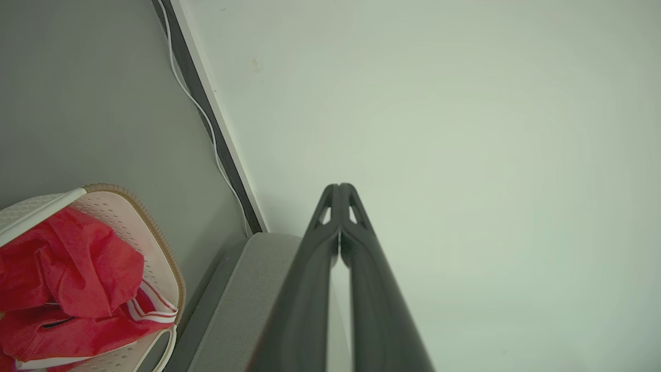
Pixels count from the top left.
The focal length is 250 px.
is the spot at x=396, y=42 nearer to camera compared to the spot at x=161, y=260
no
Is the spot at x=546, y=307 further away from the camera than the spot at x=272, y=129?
yes
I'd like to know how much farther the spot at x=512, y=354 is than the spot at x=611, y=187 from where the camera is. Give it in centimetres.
39.6
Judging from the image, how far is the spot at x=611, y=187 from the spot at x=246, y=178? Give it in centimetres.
97.4
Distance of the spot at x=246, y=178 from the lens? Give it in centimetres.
81.8
